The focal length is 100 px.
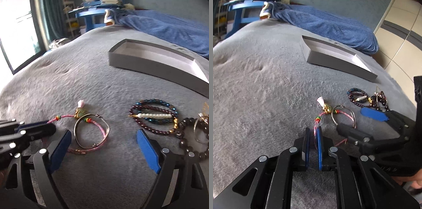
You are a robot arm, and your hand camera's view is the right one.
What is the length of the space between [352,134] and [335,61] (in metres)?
0.207

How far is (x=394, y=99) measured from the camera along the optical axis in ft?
1.234

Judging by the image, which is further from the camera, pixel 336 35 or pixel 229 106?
pixel 336 35

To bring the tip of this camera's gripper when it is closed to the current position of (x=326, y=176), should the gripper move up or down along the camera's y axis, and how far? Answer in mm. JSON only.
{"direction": "down", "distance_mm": 42}

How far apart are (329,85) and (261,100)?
0.450ft

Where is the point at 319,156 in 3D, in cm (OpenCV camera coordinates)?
(0.2, 4.2, 7.3)

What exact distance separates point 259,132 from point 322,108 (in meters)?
0.099

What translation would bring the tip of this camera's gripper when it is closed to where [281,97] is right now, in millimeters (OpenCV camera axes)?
(-48, -48, 11)

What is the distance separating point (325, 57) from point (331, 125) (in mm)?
180

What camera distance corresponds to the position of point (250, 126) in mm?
92

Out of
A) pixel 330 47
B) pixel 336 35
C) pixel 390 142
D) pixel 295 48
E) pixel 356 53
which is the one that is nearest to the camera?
pixel 390 142

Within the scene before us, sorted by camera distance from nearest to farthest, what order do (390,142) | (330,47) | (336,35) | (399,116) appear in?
1. (390,142)
2. (399,116)
3. (330,47)
4. (336,35)

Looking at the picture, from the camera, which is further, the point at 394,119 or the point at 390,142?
the point at 394,119

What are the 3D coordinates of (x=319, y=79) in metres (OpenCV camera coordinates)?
(0.005, -0.054, 0.210)

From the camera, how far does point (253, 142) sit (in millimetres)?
83

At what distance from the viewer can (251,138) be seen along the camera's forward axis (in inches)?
3.33

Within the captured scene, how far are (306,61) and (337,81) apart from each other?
93 millimetres

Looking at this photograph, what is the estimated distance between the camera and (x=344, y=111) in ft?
0.571

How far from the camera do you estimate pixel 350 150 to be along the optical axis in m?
0.122

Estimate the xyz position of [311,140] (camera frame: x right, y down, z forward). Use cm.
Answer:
(-0.7, 4.3, 11.4)

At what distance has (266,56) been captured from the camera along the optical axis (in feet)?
0.659

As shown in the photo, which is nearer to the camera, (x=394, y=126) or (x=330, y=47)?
(x=394, y=126)

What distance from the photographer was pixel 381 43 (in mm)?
1354

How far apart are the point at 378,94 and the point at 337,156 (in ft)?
0.893

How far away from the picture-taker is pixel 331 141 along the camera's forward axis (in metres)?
0.096

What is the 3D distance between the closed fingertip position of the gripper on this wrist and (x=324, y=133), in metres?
0.014

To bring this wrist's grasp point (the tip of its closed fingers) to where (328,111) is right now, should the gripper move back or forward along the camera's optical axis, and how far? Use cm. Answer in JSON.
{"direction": "forward", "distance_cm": 2.4}
